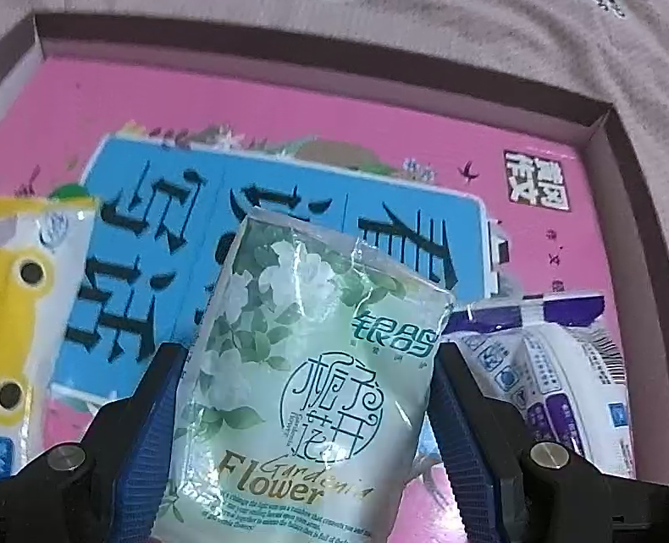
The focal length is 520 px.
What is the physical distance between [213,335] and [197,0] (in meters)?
0.228

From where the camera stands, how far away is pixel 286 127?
222mm

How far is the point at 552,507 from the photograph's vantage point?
68mm

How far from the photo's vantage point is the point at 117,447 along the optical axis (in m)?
0.079

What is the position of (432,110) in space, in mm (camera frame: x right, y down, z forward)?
(47, -76, 238)

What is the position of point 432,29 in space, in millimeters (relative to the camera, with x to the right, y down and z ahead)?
(55, -132, 262)

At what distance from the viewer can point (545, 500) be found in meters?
0.071

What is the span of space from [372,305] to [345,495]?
4.0 cm

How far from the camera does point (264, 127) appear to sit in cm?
22.0

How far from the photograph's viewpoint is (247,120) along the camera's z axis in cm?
22.2

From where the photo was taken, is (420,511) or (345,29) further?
(345,29)

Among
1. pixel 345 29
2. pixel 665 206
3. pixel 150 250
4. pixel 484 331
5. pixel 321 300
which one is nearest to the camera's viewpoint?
pixel 321 300

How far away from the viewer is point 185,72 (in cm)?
23.1

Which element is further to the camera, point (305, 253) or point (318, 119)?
point (318, 119)

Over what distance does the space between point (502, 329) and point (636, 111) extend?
0.612 ft

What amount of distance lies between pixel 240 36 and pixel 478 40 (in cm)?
13.4

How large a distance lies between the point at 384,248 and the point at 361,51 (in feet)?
0.312

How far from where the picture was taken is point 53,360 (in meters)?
0.146

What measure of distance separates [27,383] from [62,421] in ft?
0.062

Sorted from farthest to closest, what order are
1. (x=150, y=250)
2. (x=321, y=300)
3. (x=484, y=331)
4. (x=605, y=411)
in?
(x=150, y=250)
(x=484, y=331)
(x=605, y=411)
(x=321, y=300)

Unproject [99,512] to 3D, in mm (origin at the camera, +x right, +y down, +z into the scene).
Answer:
(-35, 38, 68)

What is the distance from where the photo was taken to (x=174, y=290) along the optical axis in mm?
174

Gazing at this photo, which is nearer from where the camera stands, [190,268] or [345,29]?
[190,268]
